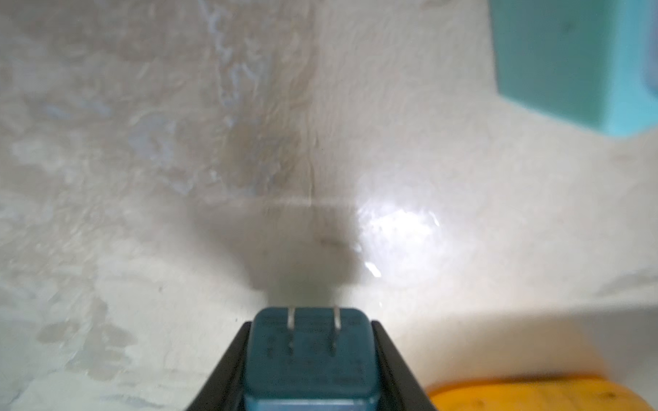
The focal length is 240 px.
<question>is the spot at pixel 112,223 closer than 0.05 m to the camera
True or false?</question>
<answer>False</answer>
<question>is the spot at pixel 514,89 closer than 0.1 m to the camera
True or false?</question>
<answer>True</answer>
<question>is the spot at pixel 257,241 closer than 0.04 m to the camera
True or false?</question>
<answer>False</answer>
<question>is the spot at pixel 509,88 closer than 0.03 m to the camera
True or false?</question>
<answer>False</answer>
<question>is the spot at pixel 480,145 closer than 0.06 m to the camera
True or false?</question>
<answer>False</answer>
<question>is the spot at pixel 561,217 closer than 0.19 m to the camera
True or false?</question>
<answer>True</answer>
